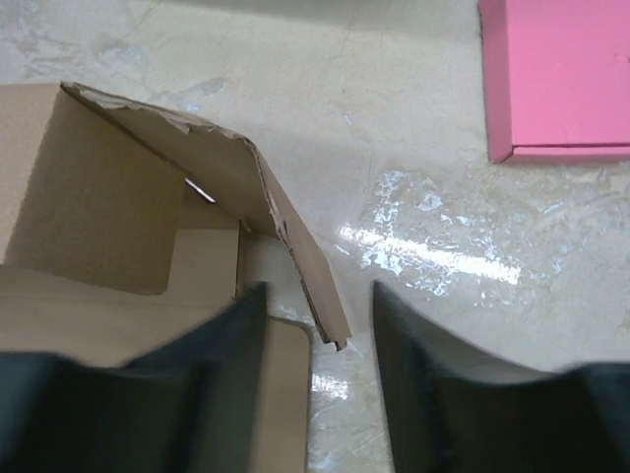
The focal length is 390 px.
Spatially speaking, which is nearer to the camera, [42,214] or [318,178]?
[42,214]

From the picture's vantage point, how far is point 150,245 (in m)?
0.157

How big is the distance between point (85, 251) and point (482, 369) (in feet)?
0.407

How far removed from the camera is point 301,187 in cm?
29.2

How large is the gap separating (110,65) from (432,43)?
26.6 cm

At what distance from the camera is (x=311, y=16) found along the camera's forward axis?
12.10 inches

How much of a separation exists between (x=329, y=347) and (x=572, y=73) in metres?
0.245

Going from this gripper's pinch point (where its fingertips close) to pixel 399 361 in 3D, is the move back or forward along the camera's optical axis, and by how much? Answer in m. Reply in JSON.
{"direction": "back", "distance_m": 0.052}

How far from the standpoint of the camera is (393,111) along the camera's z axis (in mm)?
290

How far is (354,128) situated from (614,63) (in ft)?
0.567

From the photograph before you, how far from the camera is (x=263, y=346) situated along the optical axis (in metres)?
0.137

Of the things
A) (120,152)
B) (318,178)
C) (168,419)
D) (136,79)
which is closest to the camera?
(168,419)

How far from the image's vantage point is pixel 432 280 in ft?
0.892

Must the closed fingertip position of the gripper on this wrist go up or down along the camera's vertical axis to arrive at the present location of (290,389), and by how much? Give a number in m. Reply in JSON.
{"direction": "down", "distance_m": 0.087}

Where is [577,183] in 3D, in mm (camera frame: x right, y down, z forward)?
(177, -41, 266)

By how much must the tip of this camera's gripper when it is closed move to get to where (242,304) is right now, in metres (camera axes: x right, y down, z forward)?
(-0.022, 0.001, -0.035)

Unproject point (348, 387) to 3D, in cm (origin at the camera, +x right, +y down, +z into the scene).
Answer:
(1.8, 10.2, 27.1)

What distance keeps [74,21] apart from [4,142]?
0.301 m

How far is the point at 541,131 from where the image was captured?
248 mm

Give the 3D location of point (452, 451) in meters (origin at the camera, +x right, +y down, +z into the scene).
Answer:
(0.022, 0.035, 0.065)

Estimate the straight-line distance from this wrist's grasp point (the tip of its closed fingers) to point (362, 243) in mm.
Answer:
136

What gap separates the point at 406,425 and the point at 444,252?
198 mm

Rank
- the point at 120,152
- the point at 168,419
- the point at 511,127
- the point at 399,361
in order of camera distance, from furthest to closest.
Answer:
the point at 511,127 → the point at 120,152 → the point at 399,361 → the point at 168,419

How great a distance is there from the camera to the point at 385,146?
28.7 cm

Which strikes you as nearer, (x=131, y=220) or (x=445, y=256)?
(x=131, y=220)

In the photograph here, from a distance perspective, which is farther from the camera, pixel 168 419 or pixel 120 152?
pixel 120 152

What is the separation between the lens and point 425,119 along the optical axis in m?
0.286
